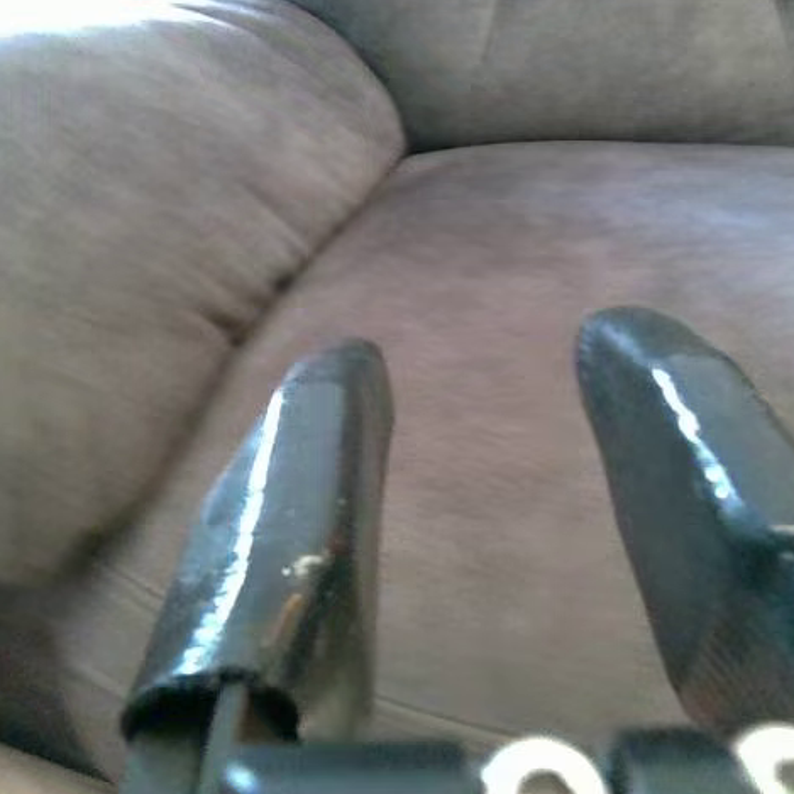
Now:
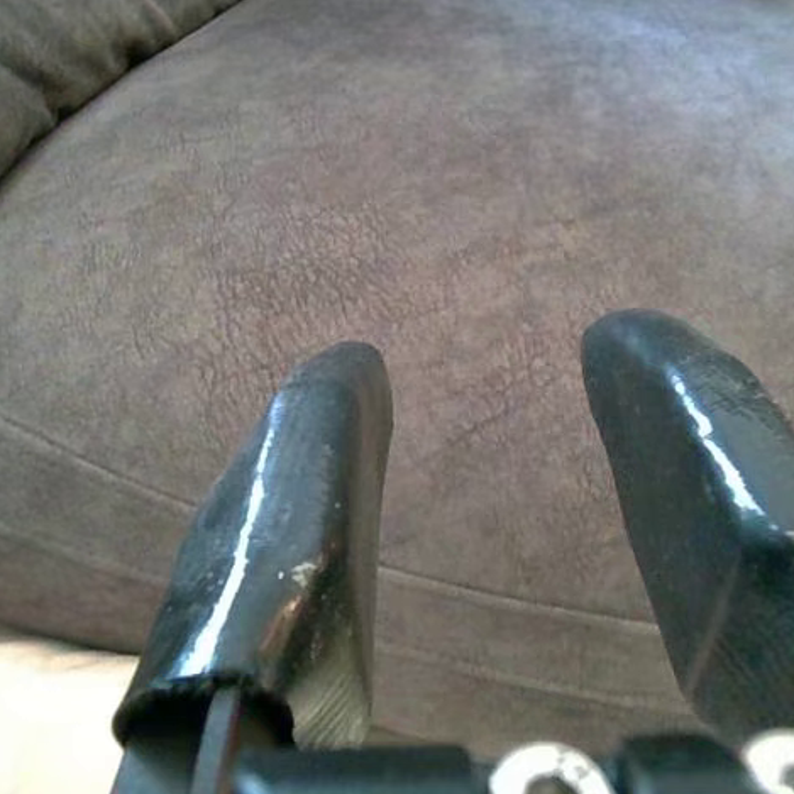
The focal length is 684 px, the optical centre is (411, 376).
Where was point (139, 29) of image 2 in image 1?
[288, 261]
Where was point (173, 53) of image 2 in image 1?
[315, 276]
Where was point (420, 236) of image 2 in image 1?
[583, 435]
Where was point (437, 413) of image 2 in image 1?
[631, 604]
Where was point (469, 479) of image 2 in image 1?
hidden
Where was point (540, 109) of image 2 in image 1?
[660, 305]
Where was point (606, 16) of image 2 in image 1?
[688, 207]
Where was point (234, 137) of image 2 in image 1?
[395, 355]
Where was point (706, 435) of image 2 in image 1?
on the gripper
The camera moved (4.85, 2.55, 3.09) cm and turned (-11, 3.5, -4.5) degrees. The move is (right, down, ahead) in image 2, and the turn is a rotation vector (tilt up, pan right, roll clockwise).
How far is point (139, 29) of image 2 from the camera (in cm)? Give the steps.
In image 1: (288, 261)
Lens distortion: small
Without the rotation = (288, 261) rotated by (11, -3.5, 4.5) degrees = (252, 105)
Parallax in x = 252 - 139 = 113 px
Pixels from centre = 252 - 411 = -159 px
Depth = (focal length * move right - pixels from centre * move ahead) / parallax = (684 * 4.85 - (-159) * 3.09) / 113 = (3317.4 - (-491.31)) / 113 = 3808.71 / 113 = 33.7 cm
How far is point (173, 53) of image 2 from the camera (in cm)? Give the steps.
In image 1: (315, 276)
Lens distortion: small
Without the rotation = (315, 276) rotated by (11, -3.5, 4.5) degrees = (280, 125)
Parallax in x = 280 - 173 = 107 px
Pixels from centre = 280 - 411 = -131 px
Depth = (focal length * move right - pixels from centre * move ahead) / parallax = (684 * 4.85 - (-131) * 3.09) / 107 = (3317.4 - (-404.79)) / 107 = 3722.19 / 107 = 34.8 cm
